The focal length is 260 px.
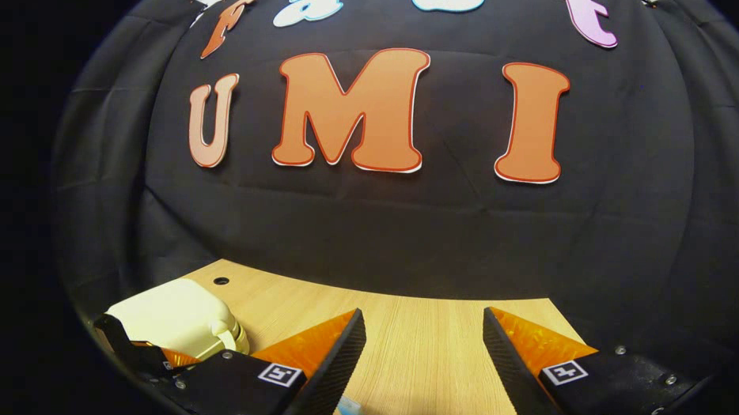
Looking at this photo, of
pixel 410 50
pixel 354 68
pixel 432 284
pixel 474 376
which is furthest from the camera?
pixel 432 284

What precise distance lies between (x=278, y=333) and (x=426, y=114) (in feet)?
1.996

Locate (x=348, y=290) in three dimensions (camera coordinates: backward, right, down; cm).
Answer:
(-66.9, -6.5, 25.7)

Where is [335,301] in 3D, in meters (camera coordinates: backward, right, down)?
(-0.614, -0.096, 0.272)

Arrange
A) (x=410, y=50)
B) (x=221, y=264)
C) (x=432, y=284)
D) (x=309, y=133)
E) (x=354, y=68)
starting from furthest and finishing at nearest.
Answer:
1. (x=221, y=264)
2. (x=432, y=284)
3. (x=309, y=133)
4. (x=354, y=68)
5. (x=410, y=50)

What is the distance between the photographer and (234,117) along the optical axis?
0.587 m

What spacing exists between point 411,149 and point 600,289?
69.1 cm

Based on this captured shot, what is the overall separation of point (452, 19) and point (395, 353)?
807 mm

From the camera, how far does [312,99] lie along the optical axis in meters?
0.513

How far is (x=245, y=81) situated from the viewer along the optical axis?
0.557m

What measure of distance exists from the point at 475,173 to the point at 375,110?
9.90 inches

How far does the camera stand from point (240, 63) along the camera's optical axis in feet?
1.817

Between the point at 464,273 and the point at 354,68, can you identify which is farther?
the point at 464,273

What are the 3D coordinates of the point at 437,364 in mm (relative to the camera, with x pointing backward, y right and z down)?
(-379, 108, 334)

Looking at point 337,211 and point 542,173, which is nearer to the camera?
point 542,173

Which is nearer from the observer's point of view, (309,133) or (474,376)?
(474,376)

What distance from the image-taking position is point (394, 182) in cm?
52.5

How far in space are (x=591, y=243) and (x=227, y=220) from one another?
100.7 centimetres

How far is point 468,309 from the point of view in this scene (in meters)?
0.551

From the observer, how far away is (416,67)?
0.441 m

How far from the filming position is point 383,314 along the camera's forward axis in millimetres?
559

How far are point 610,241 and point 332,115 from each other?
30.07 inches

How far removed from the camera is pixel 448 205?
514 mm
